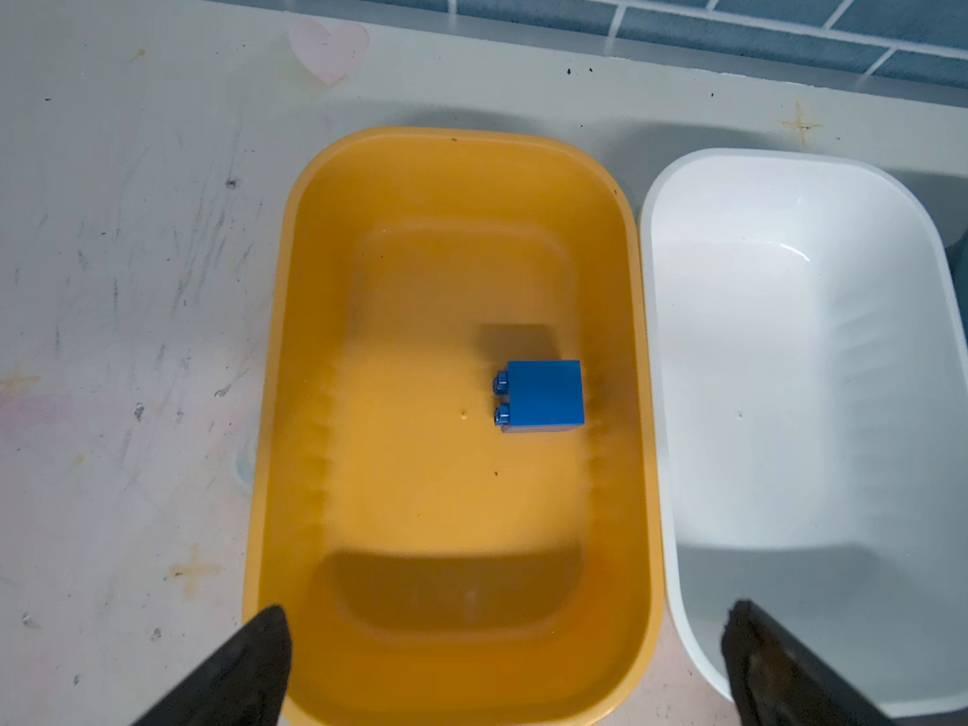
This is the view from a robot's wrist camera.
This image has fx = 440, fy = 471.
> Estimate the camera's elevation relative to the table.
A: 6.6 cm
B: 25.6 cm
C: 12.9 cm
B
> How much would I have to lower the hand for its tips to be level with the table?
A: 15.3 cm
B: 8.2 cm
A
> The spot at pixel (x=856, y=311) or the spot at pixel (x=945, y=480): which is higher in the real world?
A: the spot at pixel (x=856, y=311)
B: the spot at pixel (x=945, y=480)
B
